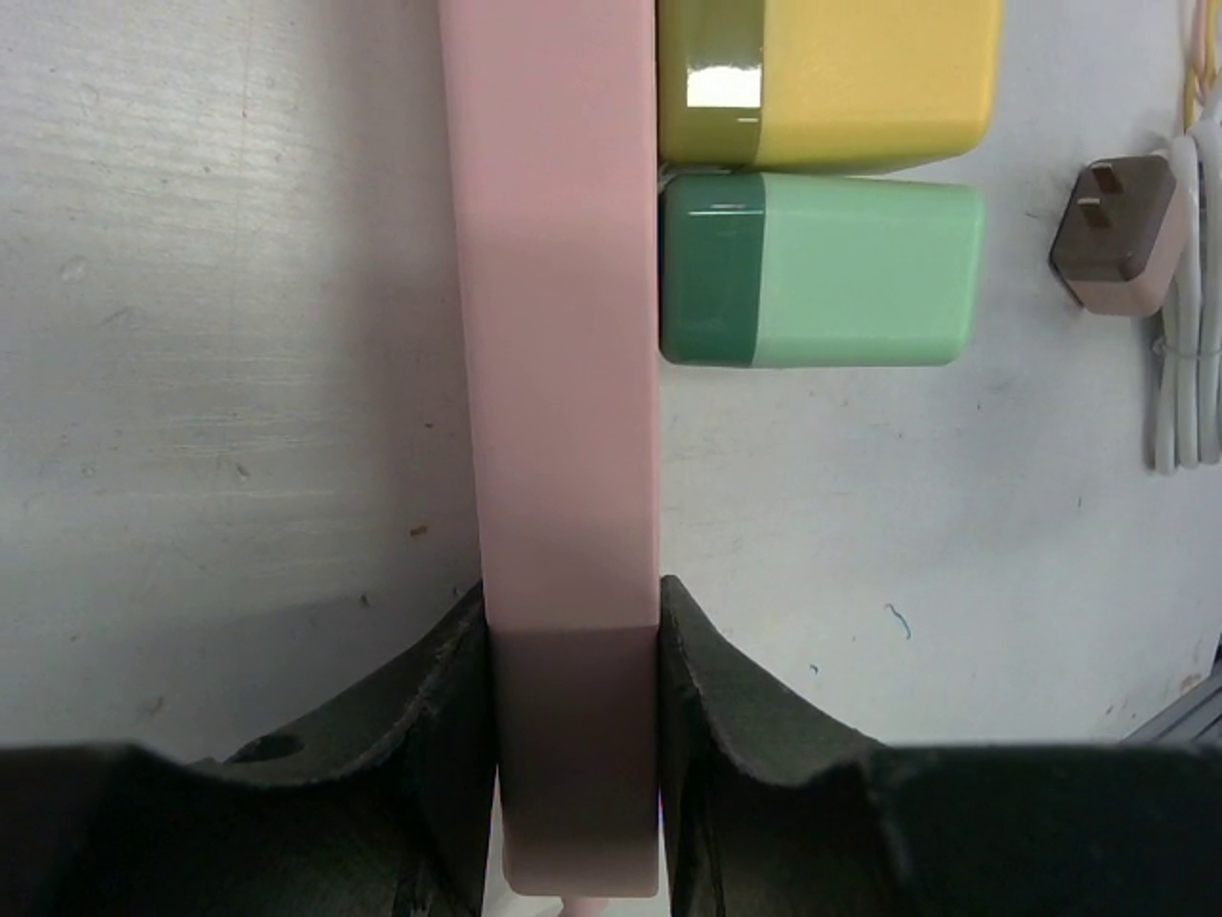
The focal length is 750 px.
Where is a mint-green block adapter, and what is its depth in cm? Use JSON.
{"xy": [821, 268], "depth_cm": 10.1}
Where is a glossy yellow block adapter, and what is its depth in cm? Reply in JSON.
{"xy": [831, 81], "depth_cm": 9.5}
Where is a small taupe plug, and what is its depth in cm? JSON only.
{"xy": [1123, 234], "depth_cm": 25.1}
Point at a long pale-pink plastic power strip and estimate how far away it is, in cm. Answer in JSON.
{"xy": [566, 383], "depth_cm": 10.3}
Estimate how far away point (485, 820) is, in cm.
12.1
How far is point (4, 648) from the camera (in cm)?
10.4
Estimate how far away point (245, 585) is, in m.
0.12
